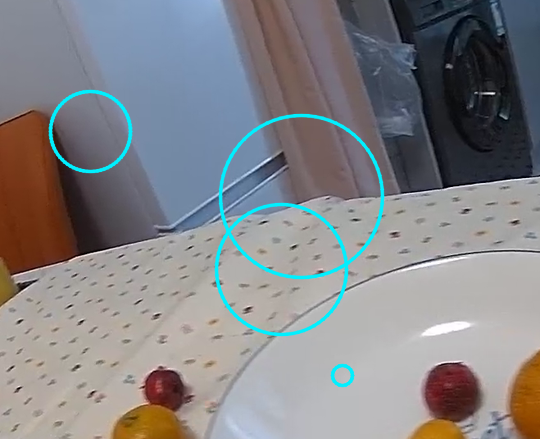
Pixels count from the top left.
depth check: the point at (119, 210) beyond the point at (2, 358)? yes
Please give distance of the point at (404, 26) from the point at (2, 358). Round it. 139 cm
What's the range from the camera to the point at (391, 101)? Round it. 151 cm
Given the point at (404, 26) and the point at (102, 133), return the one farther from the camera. the point at (404, 26)
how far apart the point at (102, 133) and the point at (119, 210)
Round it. 16 cm
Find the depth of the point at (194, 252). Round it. 55 cm
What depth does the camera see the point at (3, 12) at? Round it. 112 cm
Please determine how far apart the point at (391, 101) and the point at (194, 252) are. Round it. 108 cm
